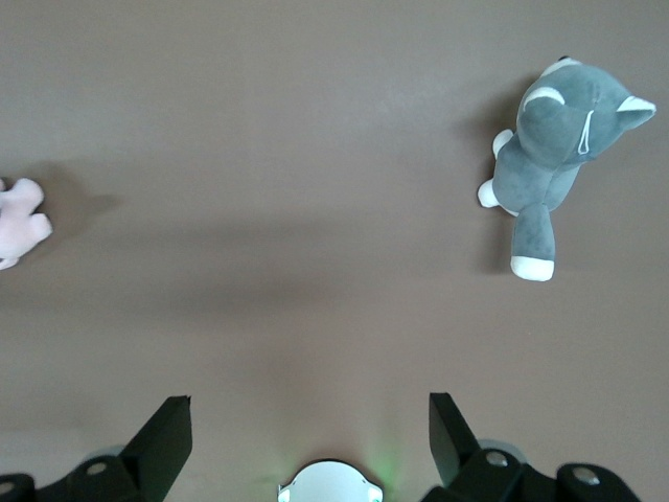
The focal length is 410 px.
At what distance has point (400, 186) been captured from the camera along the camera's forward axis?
0.606 m

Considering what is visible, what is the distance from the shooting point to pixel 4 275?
2.169 ft

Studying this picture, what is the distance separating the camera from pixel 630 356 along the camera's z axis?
66.1 centimetres

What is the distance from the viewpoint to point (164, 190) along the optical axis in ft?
2.031

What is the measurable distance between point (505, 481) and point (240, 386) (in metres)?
0.659

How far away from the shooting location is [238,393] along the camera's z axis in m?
0.700

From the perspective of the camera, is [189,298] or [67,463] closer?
[189,298]

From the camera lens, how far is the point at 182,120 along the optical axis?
1.946 feet

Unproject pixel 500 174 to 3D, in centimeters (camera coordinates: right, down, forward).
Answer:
(22.2, -10.7, 54.8)

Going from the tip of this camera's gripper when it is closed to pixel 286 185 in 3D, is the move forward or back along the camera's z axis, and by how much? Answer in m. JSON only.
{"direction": "forward", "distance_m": 0.447}

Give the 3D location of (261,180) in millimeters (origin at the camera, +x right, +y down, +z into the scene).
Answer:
(-113, -109, 610)

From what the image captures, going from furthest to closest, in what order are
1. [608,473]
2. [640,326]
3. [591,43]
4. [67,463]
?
[67,463]
[640,326]
[591,43]
[608,473]

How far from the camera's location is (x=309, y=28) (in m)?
0.558

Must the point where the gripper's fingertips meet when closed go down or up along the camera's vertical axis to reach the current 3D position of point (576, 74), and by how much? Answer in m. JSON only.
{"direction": "up", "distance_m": 0.253}

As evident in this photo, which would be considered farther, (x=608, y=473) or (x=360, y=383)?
(x=360, y=383)

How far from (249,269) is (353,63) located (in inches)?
13.56

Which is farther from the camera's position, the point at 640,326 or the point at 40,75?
the point at 640,326

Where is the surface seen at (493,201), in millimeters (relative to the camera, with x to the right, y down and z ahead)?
(227, -74, 583)

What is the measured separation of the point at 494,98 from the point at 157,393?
0.726 meters

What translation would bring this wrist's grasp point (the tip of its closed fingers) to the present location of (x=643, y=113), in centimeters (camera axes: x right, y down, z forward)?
(33.5, -20.7, 26.1)

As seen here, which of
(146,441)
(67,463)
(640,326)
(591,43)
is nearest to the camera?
(146,441)

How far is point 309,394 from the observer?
69.6 cm

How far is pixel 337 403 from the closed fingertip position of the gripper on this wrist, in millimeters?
571

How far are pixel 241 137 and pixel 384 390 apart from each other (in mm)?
471

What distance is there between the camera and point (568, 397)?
0.682 meters

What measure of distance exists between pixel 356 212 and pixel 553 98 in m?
0.295

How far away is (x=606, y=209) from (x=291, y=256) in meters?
0.485
